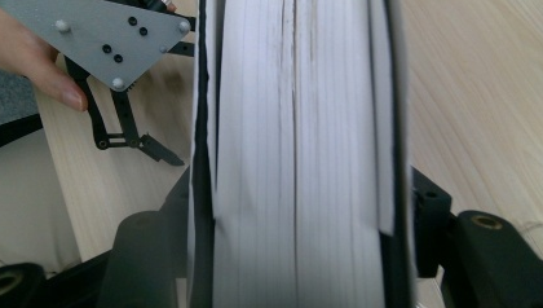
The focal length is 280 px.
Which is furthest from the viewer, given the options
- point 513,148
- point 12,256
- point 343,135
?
point 12,256

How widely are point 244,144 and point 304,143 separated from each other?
22 millimetres

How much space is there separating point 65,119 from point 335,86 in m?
0.303

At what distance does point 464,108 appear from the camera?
0.909 feet

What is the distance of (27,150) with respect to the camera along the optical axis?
0.355m

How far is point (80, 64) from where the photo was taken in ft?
0.516

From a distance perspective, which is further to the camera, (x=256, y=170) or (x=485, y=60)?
(x=485, y=60)

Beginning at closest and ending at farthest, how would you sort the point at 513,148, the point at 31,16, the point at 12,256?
the point at 31,16 → the point at 513,148 → the point at 12,256

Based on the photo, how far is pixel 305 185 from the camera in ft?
0.215

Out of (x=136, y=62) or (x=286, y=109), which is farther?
(x=136, y=62)

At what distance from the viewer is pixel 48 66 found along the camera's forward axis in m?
0.185

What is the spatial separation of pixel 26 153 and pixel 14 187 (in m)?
0.045

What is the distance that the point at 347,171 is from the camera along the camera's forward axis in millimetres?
65

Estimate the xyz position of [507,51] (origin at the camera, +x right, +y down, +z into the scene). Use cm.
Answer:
(24.2, -10.5, 28.7)

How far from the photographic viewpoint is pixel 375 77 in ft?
0.268

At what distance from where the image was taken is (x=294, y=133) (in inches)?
2.93

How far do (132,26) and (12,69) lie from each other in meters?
0.101

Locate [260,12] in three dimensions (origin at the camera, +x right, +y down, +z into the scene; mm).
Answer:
(-3, -44, 87)

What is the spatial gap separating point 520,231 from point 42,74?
0.402 m

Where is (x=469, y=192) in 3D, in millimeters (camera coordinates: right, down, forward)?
(185, 36, 262)

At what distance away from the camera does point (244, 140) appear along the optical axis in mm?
83
